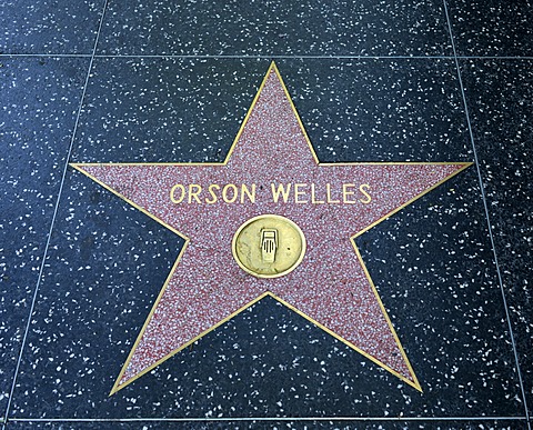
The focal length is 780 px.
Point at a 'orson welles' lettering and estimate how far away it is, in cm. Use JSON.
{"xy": [270, 193], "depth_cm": 174.5}
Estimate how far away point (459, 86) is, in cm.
190.7
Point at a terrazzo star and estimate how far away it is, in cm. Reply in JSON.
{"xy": [269, 237], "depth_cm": 168.8}
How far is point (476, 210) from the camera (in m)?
1.73
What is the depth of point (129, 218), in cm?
173.0
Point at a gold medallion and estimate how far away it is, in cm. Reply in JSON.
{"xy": [269, 246], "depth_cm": 168.1}
